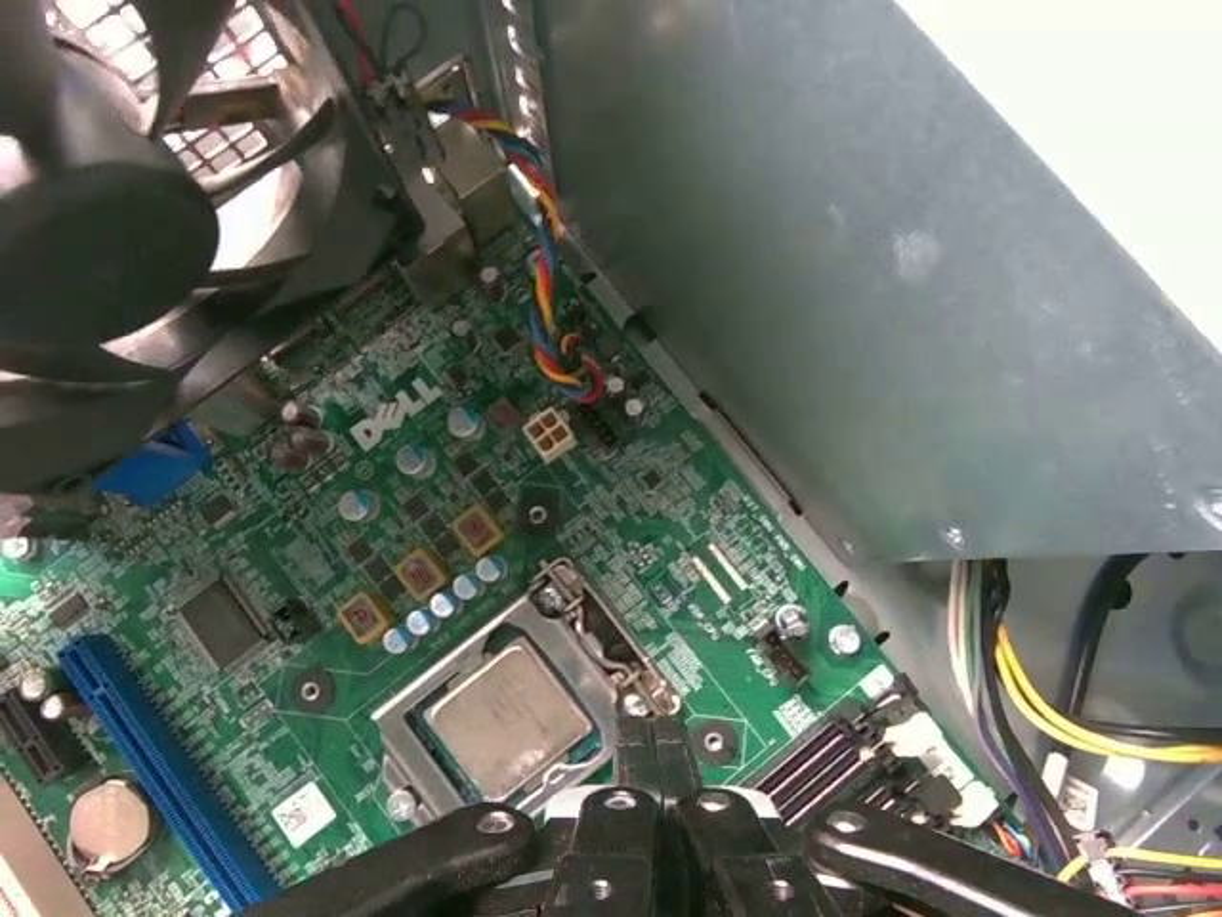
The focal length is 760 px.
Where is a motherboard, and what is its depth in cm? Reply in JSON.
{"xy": [346, 575], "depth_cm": 20.0}
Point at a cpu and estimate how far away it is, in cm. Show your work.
Position in the image: (506, 723)
Edge pixels: (457, 761), (557, 682)
Size in the image = sqrt((557 - 457)**2 + (761 - 682)**2) = 127 px
True size ~ 3.2 cm
Distance = focal length * true size / size in the image = 760 * 3.2 / 127 = 19.1 cm
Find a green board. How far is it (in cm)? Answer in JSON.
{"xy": [289, 518], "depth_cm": 20.2}
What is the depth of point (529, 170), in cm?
13.2
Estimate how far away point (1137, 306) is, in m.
0.068
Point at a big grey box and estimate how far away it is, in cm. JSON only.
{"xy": [860, 287], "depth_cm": 10.8}
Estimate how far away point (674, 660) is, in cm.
19.8
